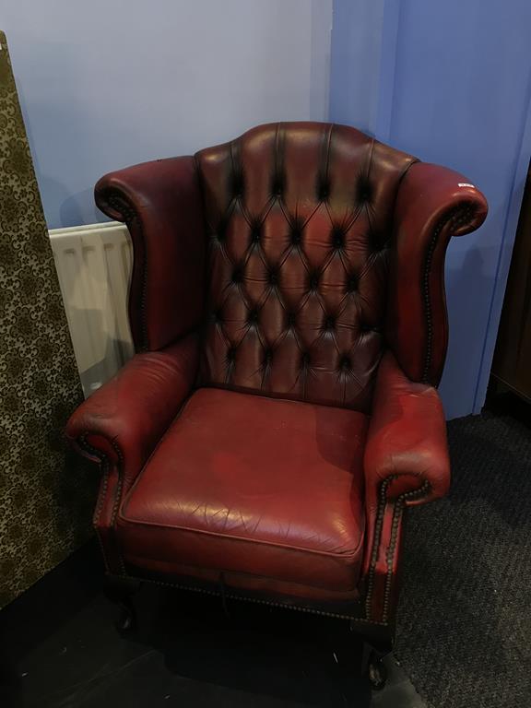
Of the white radiator at pixel (96, 297) and the leather seat cushion at pixel (253, 493), which one is farther from the camera? Return JSON. -> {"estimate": "white radiator"}
What does the button tufted backrest at pixel (298, 261) measure lengthwise (m)? Return JSON. -> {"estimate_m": 0.7}
Check whether the width of the button tufted backrest at pixel (298, 261) is under 0.9 m. Return JSON. -> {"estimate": true}
Any idea how wide the leather seat cushion at pixel (253, 493) is (m)? Return JSON. -> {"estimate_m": 0.5}
